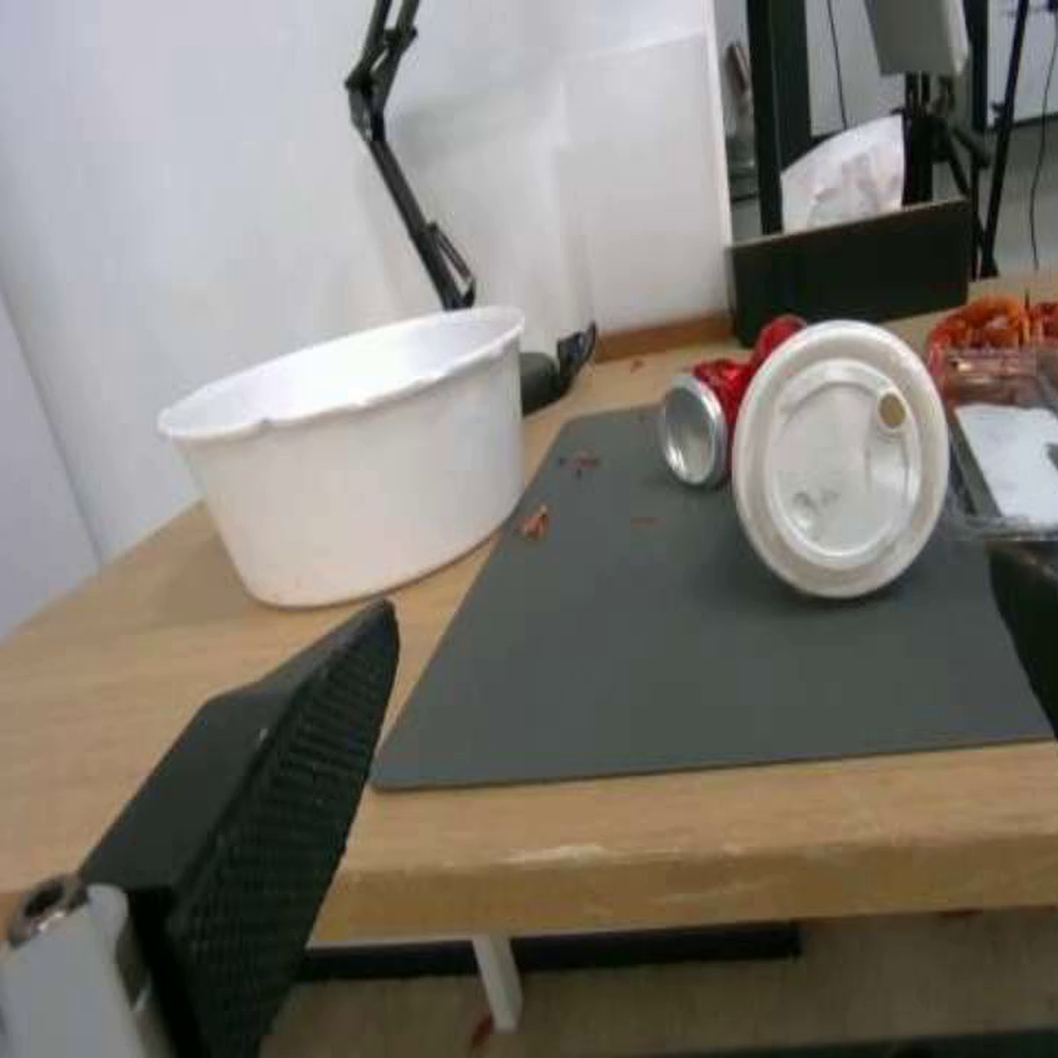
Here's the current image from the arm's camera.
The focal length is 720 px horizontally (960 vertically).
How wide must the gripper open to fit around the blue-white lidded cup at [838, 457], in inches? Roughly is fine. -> 4
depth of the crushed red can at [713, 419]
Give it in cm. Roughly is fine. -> 42
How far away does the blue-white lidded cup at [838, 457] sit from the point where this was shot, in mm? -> 300
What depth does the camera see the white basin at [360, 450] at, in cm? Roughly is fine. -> 38
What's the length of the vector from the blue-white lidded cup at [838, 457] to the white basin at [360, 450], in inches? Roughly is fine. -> 10
